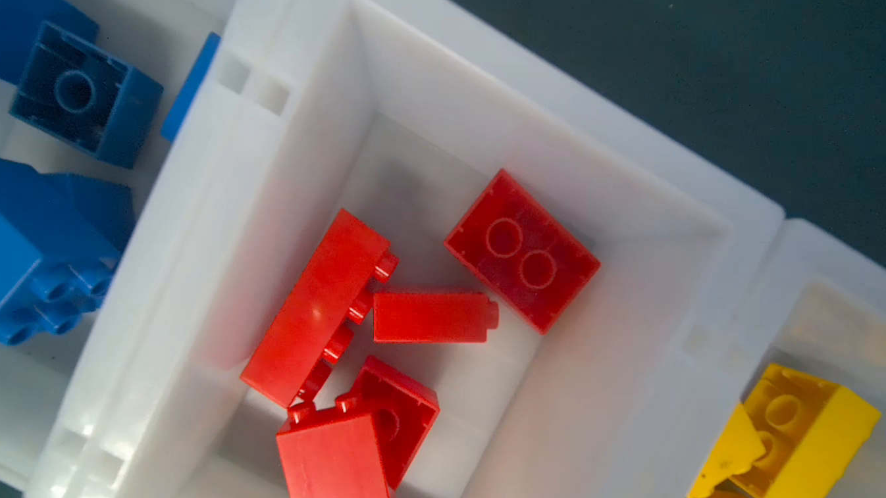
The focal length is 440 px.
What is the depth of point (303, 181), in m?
0.12
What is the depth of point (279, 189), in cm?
11.0
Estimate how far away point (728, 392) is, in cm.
10.8
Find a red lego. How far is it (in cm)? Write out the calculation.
Position in the image: (508, 240)
Edge pixels: (472, 206), (572, 299)
Size in pixels = √((572 − 472)² + (299 − 206)²) = 137 px
Actual size ≈ 4.7 cm
Distance = focal length × actual size / size in pixels = 440 × 4.7 / 137 = 15.1 cm
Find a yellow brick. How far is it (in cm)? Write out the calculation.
Position in the image: (811, 418)
Edge pixels: (753, 496), (831, 383)
Size in pixels = √((831 − 753)² + (496 − 383)²) = 137 px
Actual size ≈ 4.8 cm
Distance = focal length × actual size / size in pixels = 440 × 4.8 / 137 = 15.4 cm
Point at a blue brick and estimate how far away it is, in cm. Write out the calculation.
Position in the image: (87, 98)
Edge pixels: (64, 140), (109, 54)
Size in pixels = √((109 − 64)² + (140 − 54)²) = 97 px
Actual size ≈ 3.2 cm
Distance = focal length × actual size / size in pixels = 440 × 3.2 / 97 = 14.5 cm
